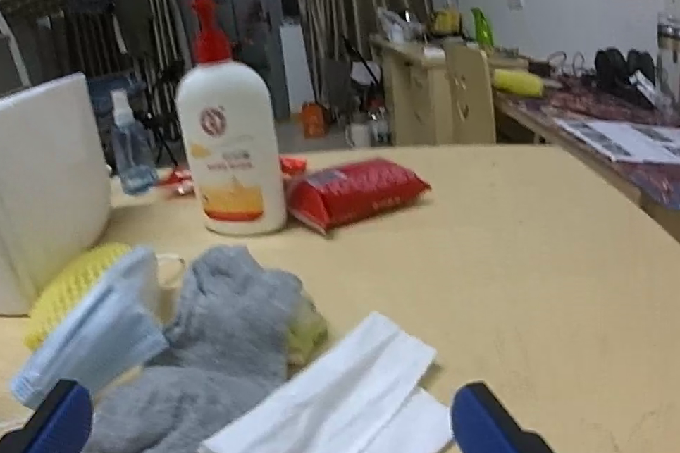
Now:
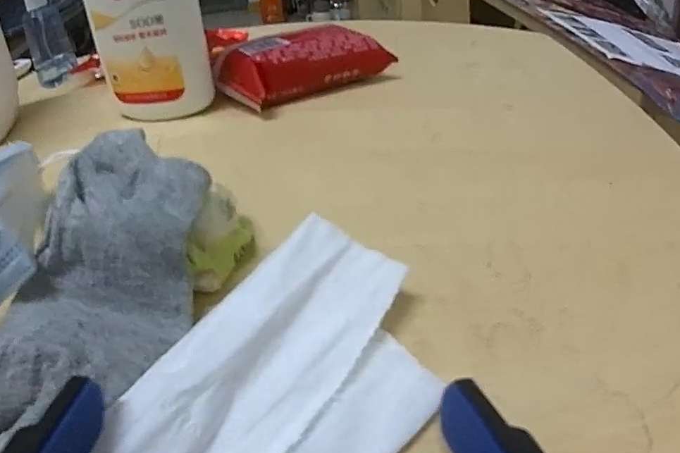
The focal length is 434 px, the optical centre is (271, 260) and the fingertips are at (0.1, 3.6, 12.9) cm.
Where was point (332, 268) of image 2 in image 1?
[388, 345]
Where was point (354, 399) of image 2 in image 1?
[400, 425]
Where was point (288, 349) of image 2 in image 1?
[359, 391]
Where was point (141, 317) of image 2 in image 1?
[248, 379]
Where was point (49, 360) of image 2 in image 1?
[190, 399]
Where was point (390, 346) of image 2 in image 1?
[423, 396]
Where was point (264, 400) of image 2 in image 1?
[343, 420]
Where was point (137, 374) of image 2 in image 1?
[255, 403]
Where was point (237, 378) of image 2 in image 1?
[327, 404]
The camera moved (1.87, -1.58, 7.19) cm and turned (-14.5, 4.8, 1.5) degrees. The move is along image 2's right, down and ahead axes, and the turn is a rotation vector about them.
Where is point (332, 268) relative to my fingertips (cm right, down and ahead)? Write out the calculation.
In image 1: (388, 345)
Lens distortion: too large to triangulate
Depth by eye ≈ 14.6 cm
Right of the camera = (x - centre x) * depth / focal length = (332 - 271) * 14.6 / 434 = 2.1 cm
Down from the camera = (y - centre y) * depth / focal length = (268 - 260) * 14.6 / 434 = 0.3 cm
From the fingertips = (right, down, depth) - fingertips = (2.1, 0.3, 14.6) - (0.1, 3.6, 12.9) = (2.0, -3.3, 1.7) cm
Would closing now pinch that exact spot? no
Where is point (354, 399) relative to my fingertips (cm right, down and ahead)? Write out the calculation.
In image 1: (400, 425)
Lens distortion: too large to triangulate
Depth by eye ≈ 12.4 cm
Right of the camera ≈ 2.5 cm
Down from the camera ≈ 4.2 cm
From the fingertips = (right, down, depth) - fingertips = (2.5, 4.2, 12.4) - (0.1, 3.6, 12.9) = (2.4, 0.6, -0.5) cm
Would closing now pinch that exact spot? maybe
